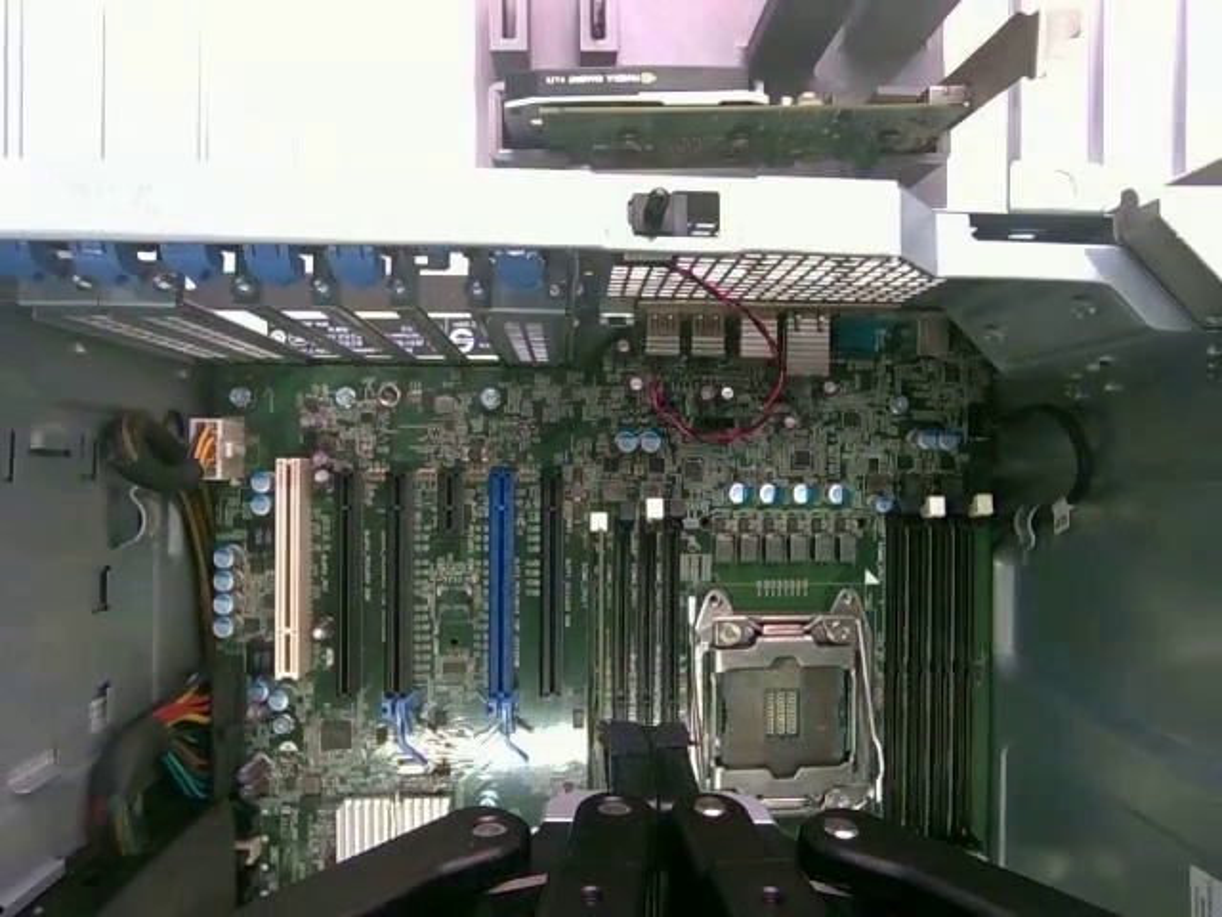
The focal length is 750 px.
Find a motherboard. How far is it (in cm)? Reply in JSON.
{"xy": [472, 558], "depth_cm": 31.0}
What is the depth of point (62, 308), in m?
0.200
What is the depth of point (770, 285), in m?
0.257
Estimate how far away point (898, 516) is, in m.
0.316
